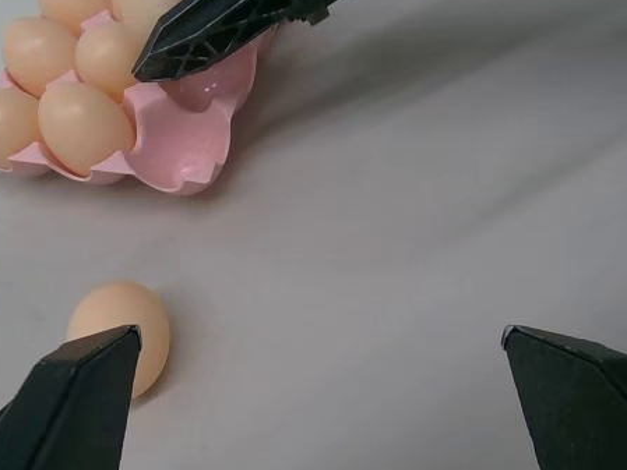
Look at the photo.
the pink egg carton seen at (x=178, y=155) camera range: 26.6 cm.
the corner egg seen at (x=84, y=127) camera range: 24.6 cm.
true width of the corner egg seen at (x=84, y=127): 3.7 cm.
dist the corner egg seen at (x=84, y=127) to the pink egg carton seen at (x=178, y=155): 4.4 cm.
